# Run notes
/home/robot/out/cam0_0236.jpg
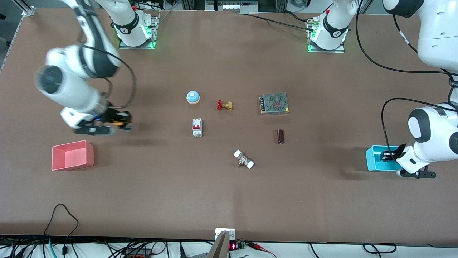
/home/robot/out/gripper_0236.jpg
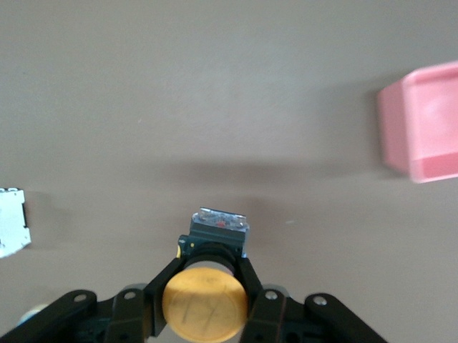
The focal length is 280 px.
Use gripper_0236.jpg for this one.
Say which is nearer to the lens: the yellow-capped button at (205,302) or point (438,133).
the yellow-capped button at (205,302)
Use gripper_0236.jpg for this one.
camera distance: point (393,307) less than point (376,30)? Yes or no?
no
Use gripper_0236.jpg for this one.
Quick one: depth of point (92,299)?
106 millimetres
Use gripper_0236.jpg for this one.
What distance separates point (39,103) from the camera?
342 millimetres
